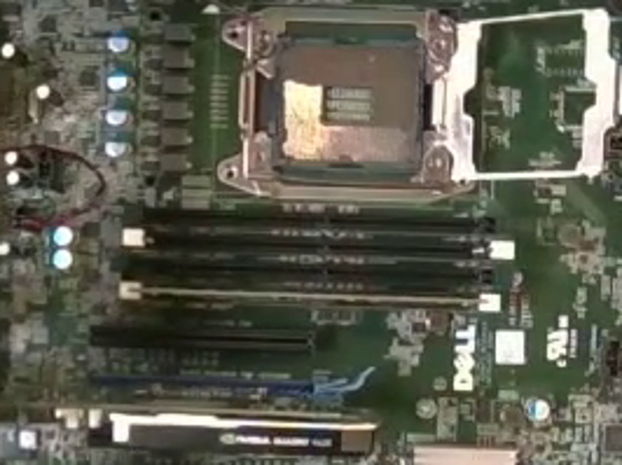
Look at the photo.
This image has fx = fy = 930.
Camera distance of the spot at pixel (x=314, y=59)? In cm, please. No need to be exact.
38 centimetres
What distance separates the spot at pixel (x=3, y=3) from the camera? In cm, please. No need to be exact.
39 centimetres
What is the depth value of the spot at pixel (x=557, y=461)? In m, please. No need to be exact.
0.37 metres
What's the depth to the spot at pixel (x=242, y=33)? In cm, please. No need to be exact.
39 centimetres
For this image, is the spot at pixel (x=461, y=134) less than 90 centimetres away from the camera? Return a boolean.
True
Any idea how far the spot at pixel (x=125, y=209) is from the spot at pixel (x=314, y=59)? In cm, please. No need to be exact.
10 centimetres
